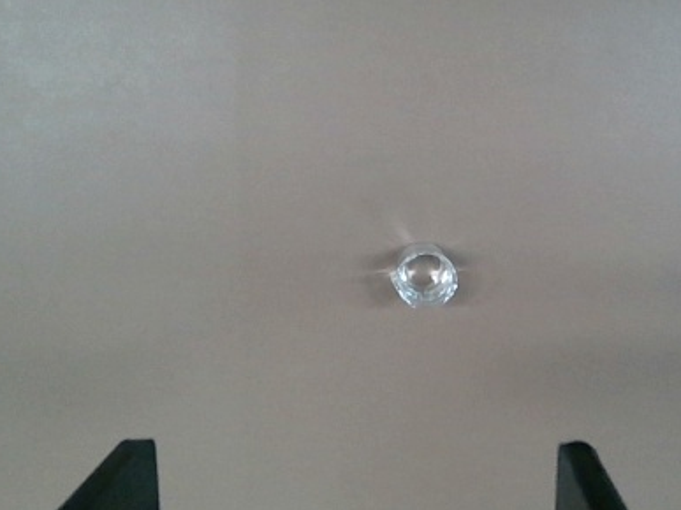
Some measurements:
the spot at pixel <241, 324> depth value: 621 mm
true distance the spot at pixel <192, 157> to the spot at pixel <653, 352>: 446 mm
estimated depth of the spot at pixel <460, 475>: 633 mm
